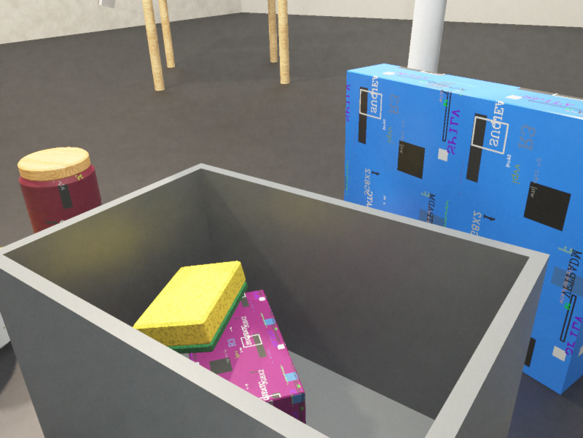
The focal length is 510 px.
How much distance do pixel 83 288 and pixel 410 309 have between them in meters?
0.25

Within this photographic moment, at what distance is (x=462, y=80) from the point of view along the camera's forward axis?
0.47 m

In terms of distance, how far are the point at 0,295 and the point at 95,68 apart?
68.96 inches

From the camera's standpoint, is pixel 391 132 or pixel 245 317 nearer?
pixel 245 317

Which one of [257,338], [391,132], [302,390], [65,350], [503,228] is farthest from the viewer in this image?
[391,132]

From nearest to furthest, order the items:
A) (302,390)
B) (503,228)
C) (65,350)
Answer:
(65,350), (302,390), (503,228)

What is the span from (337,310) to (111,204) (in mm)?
202

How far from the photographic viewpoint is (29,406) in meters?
0.44

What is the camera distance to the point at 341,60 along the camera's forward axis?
1.88 meters

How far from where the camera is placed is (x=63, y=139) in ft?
3.67

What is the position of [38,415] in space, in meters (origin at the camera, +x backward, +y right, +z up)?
(-0.392, -0.195, -0.151)

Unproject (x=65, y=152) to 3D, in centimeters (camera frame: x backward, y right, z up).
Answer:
(-60.8, -27.0, 7.9)

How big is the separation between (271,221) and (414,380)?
17.3 centimetres

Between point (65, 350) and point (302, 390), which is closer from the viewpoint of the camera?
point (65, 350)

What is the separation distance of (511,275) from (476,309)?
1.51 inches

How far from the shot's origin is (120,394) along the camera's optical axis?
0.28m

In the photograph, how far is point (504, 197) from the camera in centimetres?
42.0

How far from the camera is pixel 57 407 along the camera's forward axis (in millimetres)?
355

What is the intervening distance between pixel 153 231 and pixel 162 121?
847 millimetres

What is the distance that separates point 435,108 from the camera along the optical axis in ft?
1.48

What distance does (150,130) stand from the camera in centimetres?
116.0

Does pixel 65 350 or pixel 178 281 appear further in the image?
pixel 178 281

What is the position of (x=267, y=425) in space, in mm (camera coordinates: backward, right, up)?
(-203, -9, -83)
